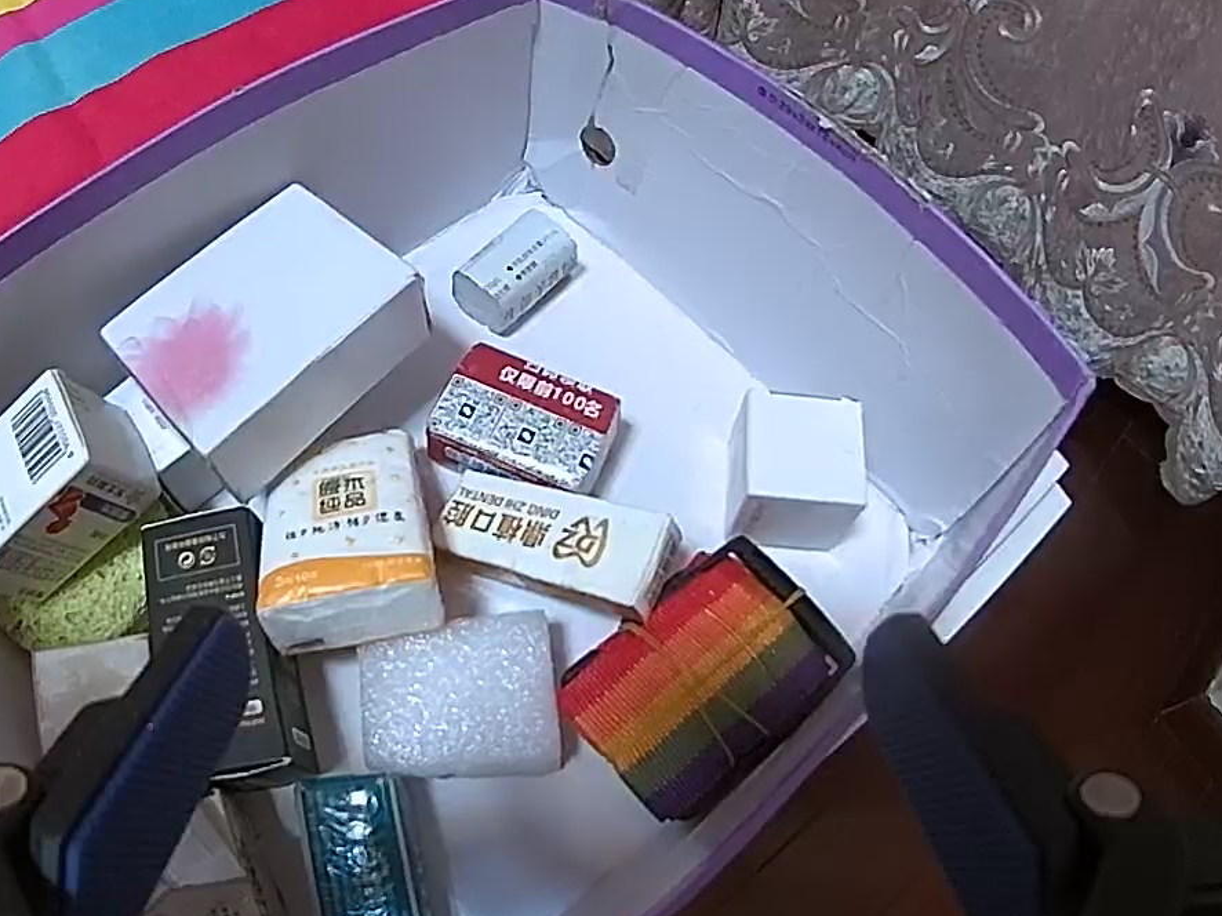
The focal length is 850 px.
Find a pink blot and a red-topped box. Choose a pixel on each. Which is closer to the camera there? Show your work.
Pink blot: pixel (195, 364), depth ~ 24.6 cm
Red-topped box: pixel (527, 410), depth ~ 29.2 cm
Comparison: 24.6 < 29.2
Closer to the camera: pink blot
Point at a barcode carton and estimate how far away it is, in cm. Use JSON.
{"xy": [31, 500], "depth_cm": 22.1}
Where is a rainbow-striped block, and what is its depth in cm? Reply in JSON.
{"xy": [706, 679], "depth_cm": 23.9}
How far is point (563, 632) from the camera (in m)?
0.271
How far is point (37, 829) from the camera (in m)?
0.064
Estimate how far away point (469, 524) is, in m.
0.277
